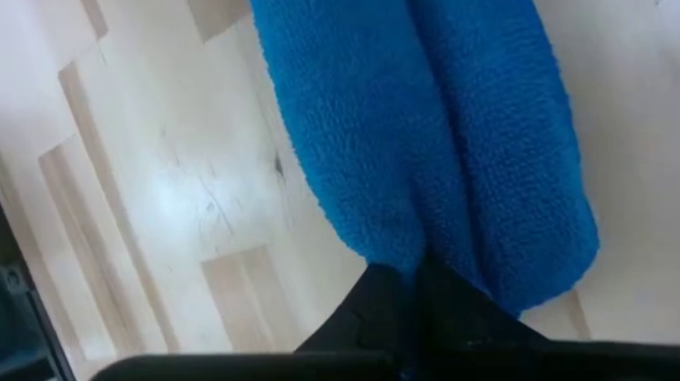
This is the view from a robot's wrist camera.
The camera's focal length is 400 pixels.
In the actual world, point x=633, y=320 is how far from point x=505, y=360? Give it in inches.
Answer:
2.8 inches
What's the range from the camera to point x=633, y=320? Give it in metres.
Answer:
0.095 metres
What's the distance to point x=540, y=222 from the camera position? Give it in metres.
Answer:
0.083 metres
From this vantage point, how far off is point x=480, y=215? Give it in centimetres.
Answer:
8.7 centimetres
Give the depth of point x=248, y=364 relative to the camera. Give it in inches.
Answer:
1.4 inches
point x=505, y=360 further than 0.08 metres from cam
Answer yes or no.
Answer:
No
